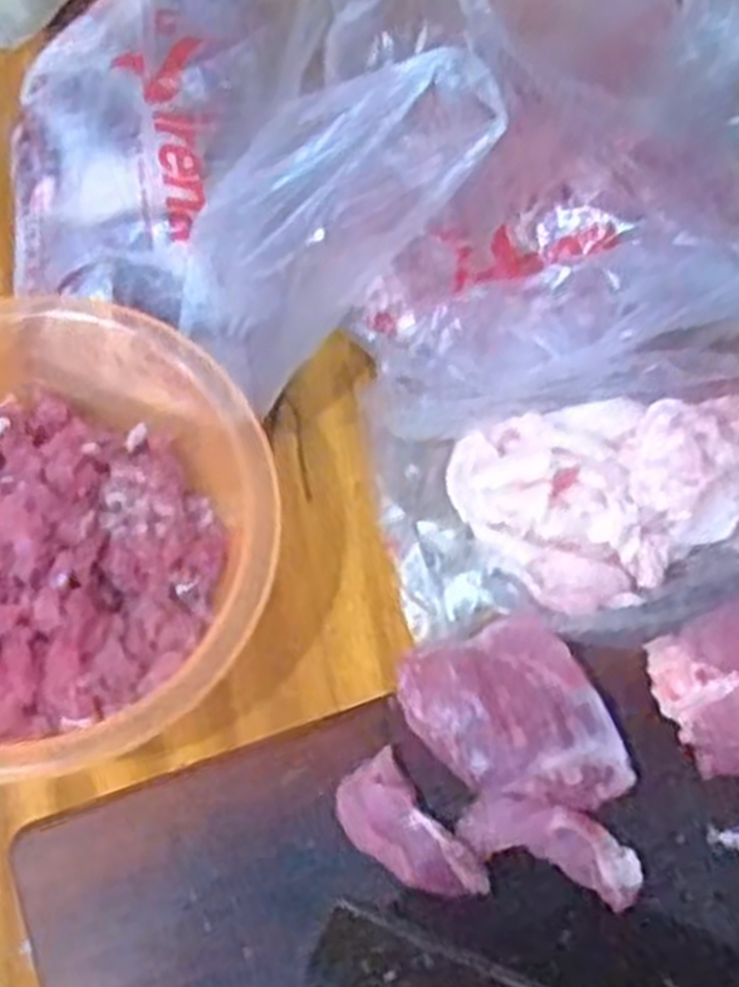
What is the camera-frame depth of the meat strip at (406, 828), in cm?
51.8
